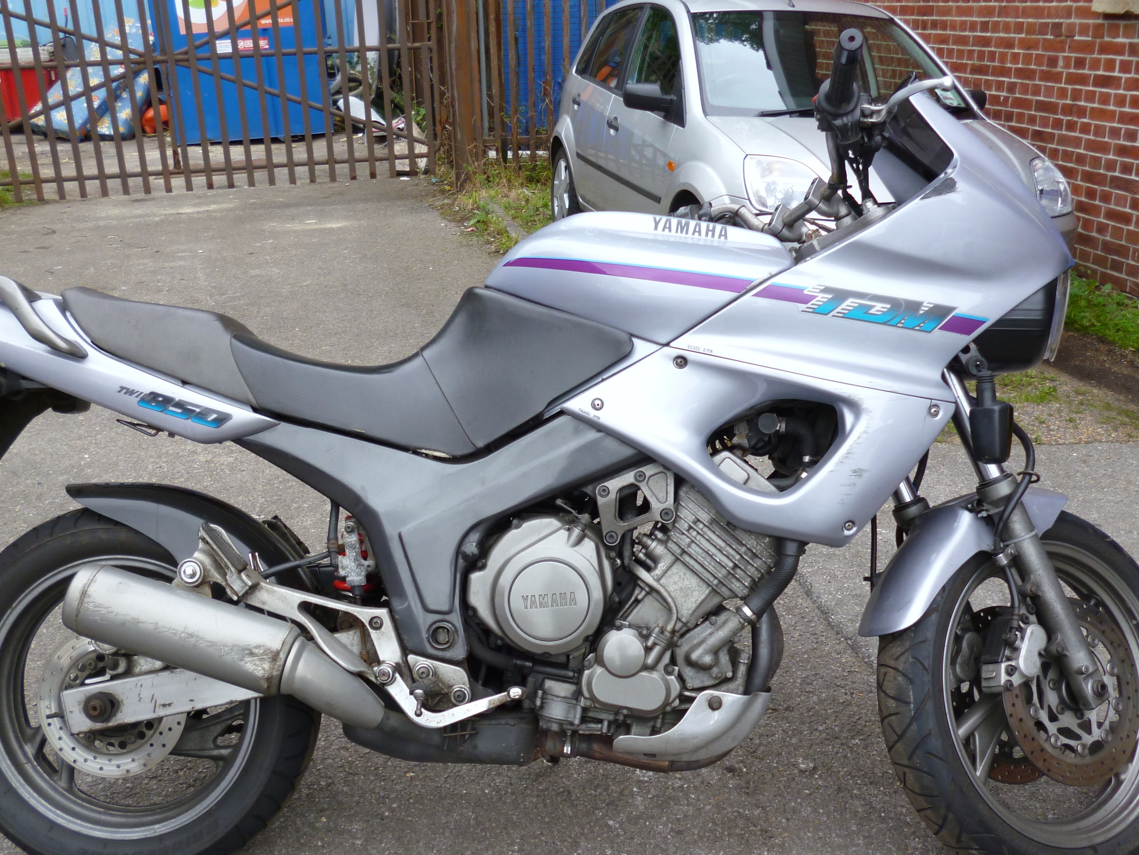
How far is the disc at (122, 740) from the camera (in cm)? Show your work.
Edges: (50, 658), (156, 764)
Physical span ≈ 23.9 cm
Span in the image = √((156 − 50)² + (764 − 658)²) = 150 px
Focal length ≈ 1150 px
Depth = focal length × physical span ÷ span in the image = 1150 × 23.9 ÷ 150 = 183.2 cm
